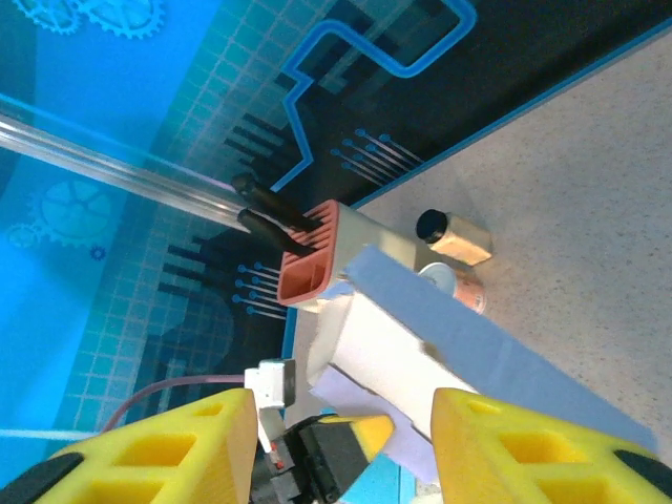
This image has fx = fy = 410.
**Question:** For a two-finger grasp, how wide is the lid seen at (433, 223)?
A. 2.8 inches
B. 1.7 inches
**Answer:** B. 1.7 inches

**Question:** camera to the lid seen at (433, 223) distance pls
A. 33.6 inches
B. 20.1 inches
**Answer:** B. 20.1 inches

